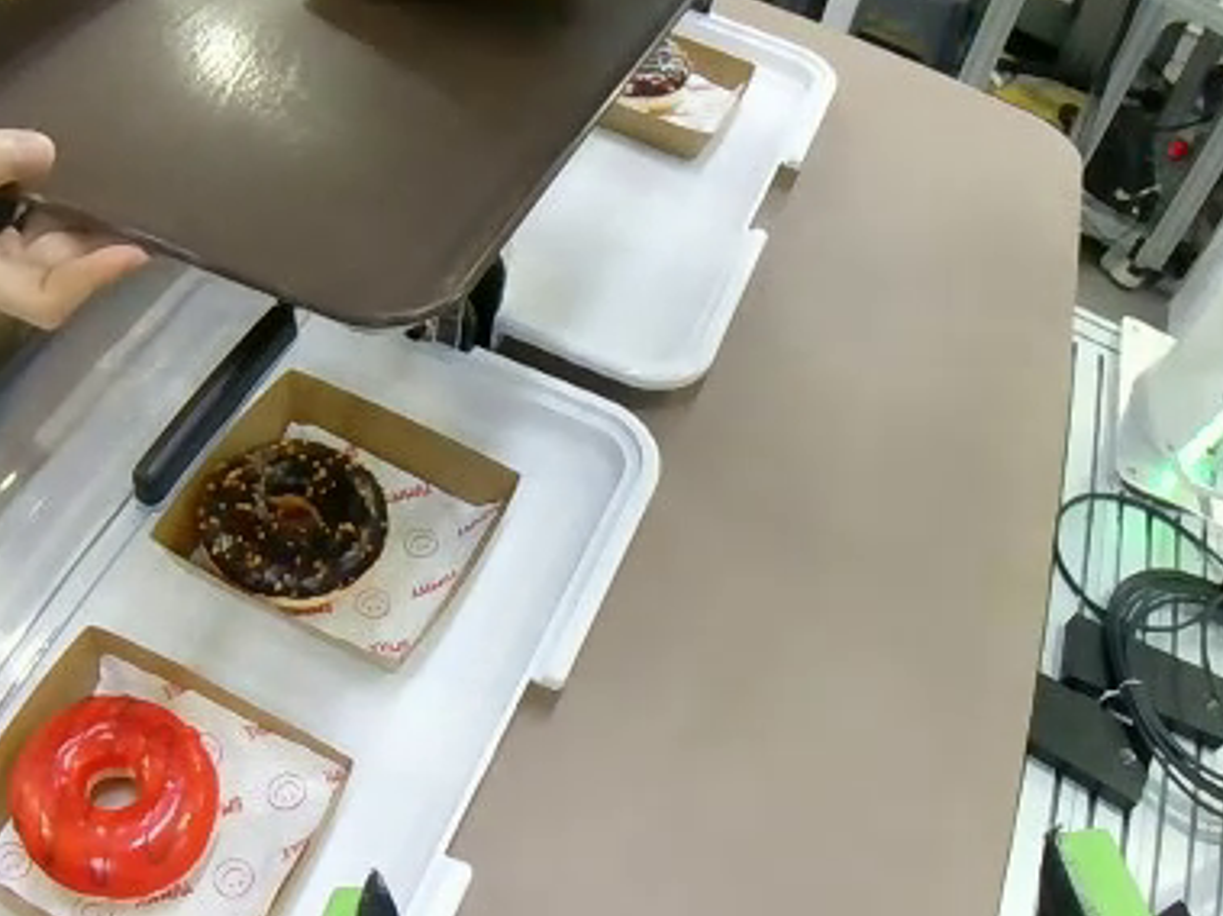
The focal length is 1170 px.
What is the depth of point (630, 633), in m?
0.598
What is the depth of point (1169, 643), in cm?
86.0
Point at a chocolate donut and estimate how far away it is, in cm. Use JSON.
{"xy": [292, 520], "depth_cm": 55.8}
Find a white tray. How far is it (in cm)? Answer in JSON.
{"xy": [630, 266], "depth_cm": 75.2}
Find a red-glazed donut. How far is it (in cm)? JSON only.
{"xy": [114, 853], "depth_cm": 43.7}
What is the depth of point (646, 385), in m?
0.671
